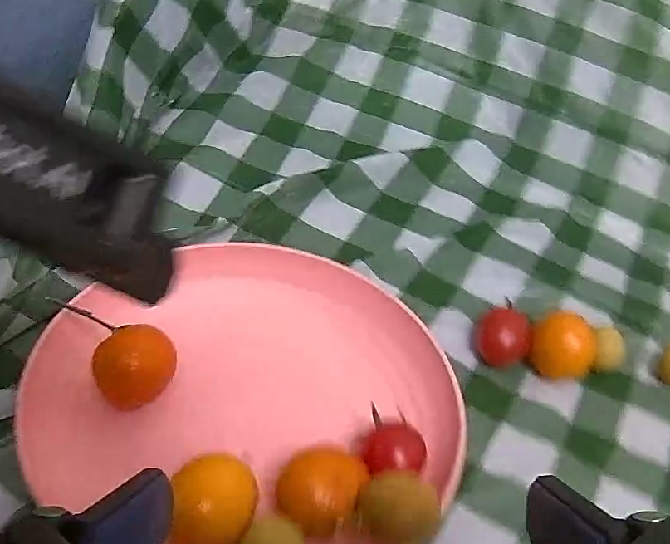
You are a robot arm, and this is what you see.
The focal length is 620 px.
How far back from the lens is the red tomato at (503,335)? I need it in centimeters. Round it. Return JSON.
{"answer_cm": 33}
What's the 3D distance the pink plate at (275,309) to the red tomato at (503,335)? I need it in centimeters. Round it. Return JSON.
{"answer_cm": 12}
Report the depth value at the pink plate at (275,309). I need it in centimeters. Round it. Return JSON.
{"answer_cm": 33}
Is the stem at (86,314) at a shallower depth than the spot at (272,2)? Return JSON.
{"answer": true}
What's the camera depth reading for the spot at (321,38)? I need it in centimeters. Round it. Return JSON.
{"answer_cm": 50}
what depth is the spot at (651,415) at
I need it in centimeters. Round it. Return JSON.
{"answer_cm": 31}
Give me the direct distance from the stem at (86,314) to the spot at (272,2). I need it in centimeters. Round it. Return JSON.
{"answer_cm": 33}
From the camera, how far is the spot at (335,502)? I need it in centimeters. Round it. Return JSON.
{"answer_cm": 22}
